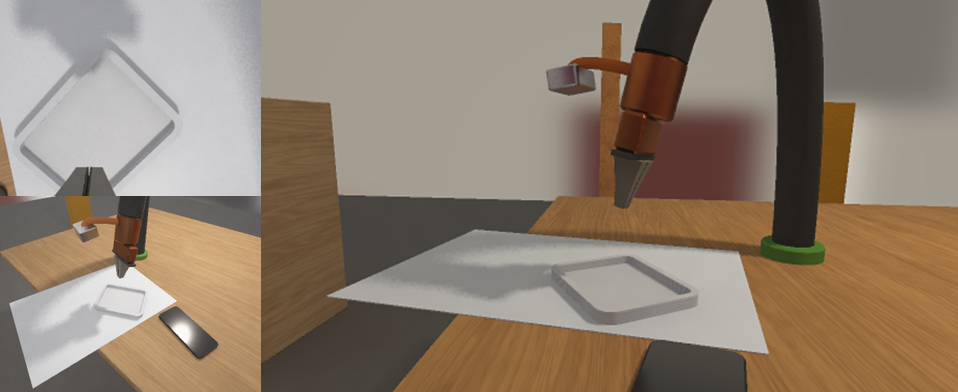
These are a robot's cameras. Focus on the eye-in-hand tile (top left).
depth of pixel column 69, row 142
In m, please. Around 0.226 m.
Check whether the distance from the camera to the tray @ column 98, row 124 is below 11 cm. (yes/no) no
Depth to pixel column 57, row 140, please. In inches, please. About 8.9 in.
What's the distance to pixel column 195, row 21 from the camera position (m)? The depth is 0.218 m.
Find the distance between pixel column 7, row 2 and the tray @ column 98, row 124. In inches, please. Straight line: 6.1 in.
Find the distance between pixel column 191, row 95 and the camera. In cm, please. Roughly 22.9 cm from the viewpoint.
